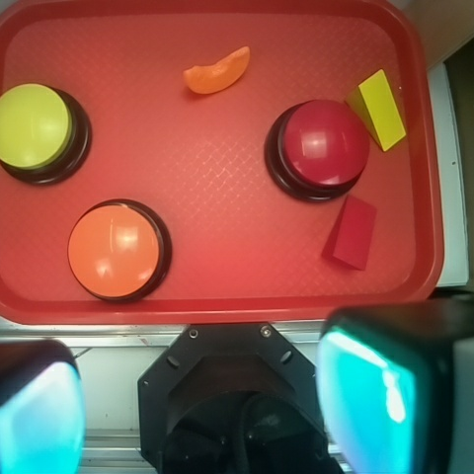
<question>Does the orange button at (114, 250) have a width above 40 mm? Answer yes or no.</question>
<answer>yes</answer>
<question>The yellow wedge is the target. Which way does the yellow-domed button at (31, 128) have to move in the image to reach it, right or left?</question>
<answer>right</answer>
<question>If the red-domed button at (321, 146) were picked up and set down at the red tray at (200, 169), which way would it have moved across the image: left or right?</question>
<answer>left</answer>
